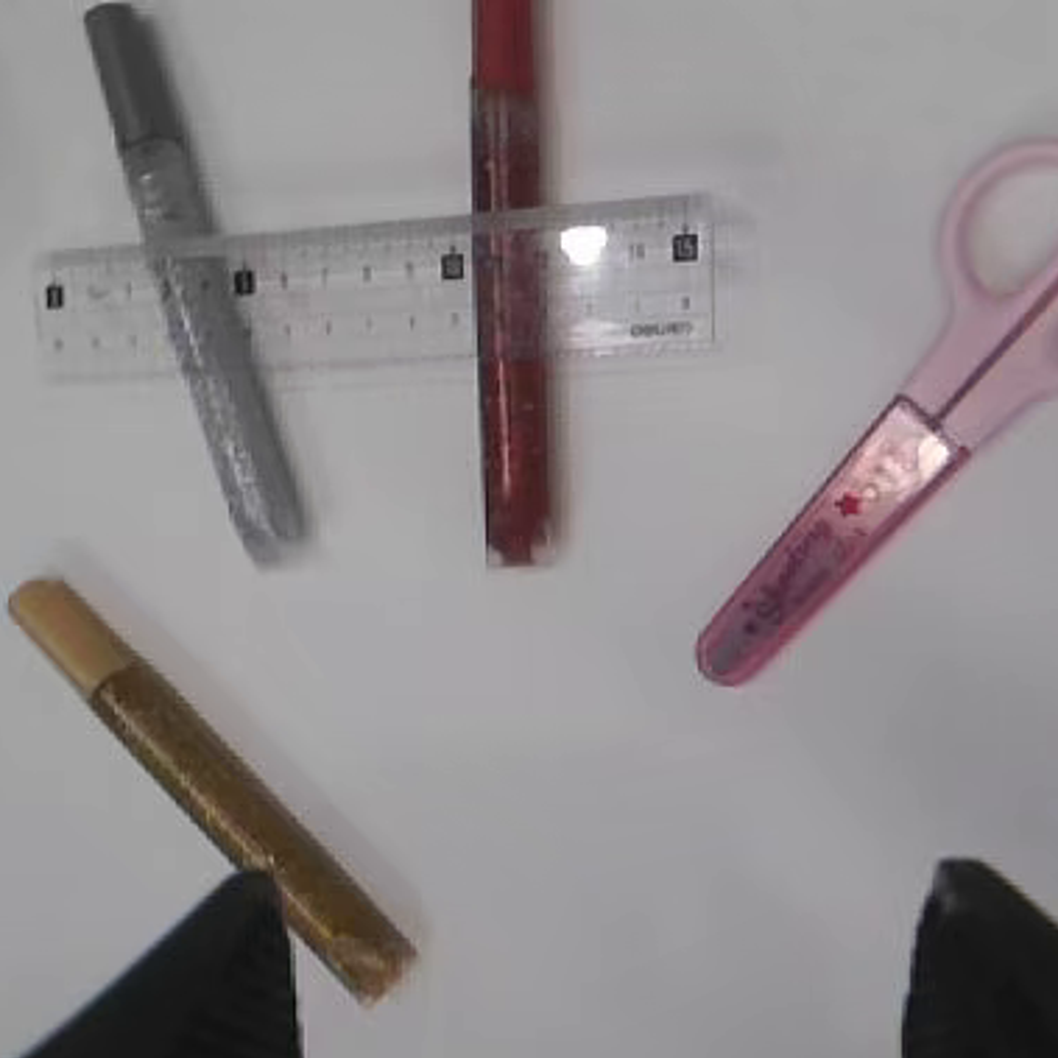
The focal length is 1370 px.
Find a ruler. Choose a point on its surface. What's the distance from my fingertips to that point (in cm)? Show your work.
Where the fingertips would meet: pixel (593, 905), depth: about 12.1 cm
Ruler: pixel (361, 294), depth: about 29.2 cm
Ahead = object depth - fingertip depth = 29.2 - 12.1 = 17.1 cm
Right of the fingertips: about -5.1 cm
Down from the fingertips: about -9.4 cm
Total distance = sqrt(ahead^2 + right^2 + down^2) = sqrt(17.1^2 + (-5.1)^2 + (-9.4)^2) = 20.2 cm
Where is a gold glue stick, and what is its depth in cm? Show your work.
Pixel: (336, 919)
Opposite edges: (29, 583), (393, 980)
Span in pixels = sqrt((393 - 29)^2 + (980 - 583)^2) = 539 px
Actual span: about 13.0 cm
Depth = focal length * actual span / span in pixels = 1370 * 13.0 / 539 = 33.0 cm
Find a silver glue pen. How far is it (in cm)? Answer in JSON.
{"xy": [213, 347], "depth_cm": 30.5}
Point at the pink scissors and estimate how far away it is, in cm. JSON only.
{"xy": [1000, 355], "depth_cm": 26.3}
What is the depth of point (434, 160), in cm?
30.0
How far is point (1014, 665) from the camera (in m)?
0.269
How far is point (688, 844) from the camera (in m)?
0.295
